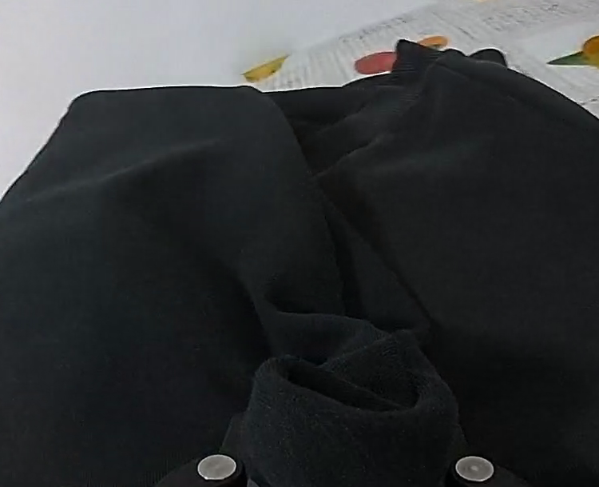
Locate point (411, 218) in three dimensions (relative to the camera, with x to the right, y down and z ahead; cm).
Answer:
(4.1, -0.9, 18.0)

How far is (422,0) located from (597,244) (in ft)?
1.332

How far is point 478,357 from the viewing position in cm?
13.9

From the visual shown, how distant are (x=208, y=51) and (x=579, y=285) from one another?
1.469 feet

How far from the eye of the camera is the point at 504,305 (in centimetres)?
15.0

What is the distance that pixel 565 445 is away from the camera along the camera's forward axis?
113 mm

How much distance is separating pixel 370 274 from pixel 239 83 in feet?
1.269

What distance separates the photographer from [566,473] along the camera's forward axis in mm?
106

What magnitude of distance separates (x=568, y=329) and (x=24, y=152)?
600 millimetres

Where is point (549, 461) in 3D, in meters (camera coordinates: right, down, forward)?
(0.064, 0.057, 0.110)

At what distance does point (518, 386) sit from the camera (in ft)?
0.425

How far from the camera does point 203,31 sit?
0.480 metres

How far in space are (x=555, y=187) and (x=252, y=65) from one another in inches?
15.70

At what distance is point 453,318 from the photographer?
151 mm

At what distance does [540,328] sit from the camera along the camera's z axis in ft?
0.463

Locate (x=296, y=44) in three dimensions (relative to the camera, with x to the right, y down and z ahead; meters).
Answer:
(-0.005, -0.207, 0.494)

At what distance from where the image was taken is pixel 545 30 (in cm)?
33.0
